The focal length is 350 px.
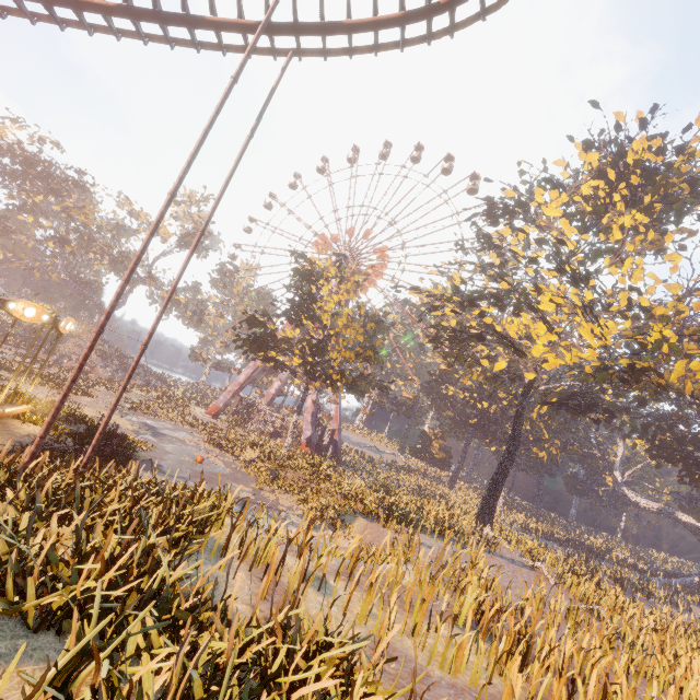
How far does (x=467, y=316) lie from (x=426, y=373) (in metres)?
39.3

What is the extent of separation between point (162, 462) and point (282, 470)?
8.79m

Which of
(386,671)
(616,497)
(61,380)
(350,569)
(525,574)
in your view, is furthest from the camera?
(616,497)

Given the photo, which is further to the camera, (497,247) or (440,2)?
(497,247)

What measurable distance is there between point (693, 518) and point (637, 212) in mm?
46374

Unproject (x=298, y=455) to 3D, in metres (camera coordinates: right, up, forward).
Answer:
(-4.40, -8.94, 29.64)

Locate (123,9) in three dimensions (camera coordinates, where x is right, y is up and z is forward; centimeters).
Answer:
(-723, 1085, 1115)

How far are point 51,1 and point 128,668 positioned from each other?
17548 mm

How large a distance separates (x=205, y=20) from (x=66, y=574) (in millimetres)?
15305

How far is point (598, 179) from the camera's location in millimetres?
25422

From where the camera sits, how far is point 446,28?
12586 millimetres

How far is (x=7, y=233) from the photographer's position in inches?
1980

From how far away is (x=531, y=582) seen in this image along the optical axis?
56.1 ft

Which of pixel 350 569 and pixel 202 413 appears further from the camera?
pixel 202 413

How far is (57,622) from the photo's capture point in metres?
4.64

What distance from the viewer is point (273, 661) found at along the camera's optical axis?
4895 millimetres

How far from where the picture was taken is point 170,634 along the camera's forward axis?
4.74 m

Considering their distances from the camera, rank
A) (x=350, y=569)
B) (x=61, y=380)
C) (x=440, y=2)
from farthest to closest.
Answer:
(x=61, y=380)
(x=440, y=2)
(x=350, y=569)

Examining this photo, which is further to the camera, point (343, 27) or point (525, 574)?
point (525, 574)

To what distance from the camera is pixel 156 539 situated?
262 inches

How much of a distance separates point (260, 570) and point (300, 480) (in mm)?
18201

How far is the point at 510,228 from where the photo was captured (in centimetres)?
3022

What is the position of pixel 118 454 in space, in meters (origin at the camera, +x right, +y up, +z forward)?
(-11.31, -5.11, 17.11)
